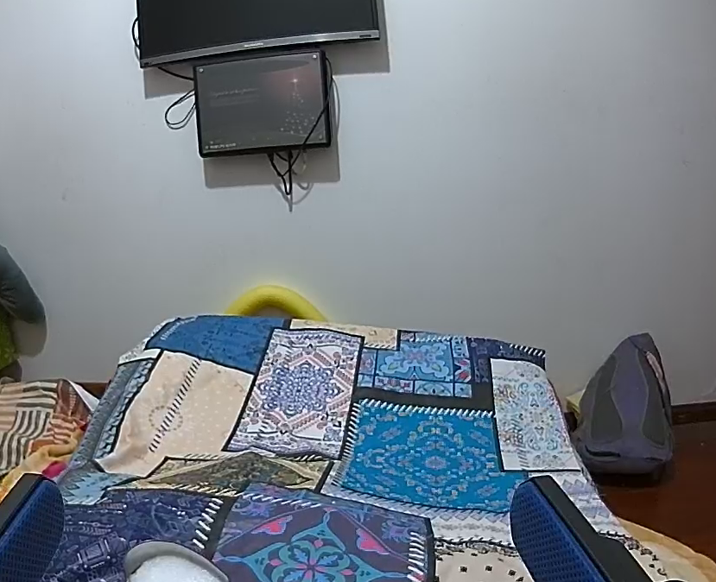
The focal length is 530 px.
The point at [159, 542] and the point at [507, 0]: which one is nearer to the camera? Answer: The point at [159, 542]
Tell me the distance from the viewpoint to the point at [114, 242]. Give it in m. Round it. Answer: About 1.7 m
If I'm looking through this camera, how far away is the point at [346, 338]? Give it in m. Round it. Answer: About 1.0 m
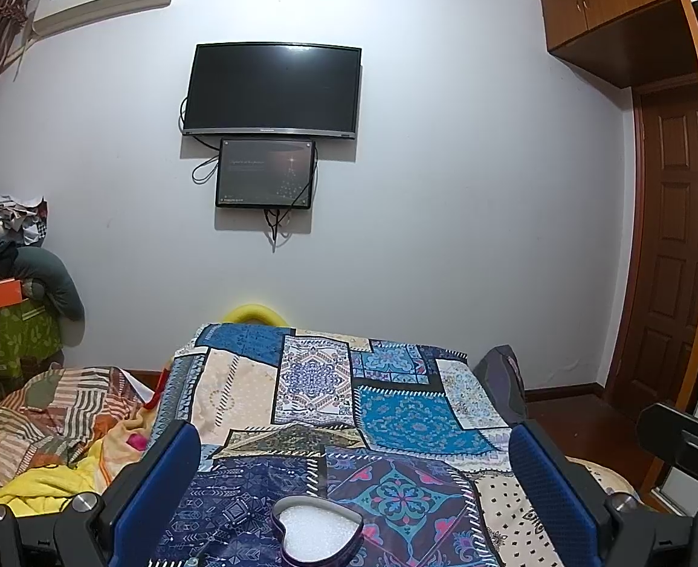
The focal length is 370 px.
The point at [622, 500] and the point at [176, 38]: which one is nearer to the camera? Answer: The point at [622, 500]
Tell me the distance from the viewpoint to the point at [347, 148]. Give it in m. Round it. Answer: About 1.6 m
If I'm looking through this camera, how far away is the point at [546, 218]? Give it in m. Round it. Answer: About 1.7 m
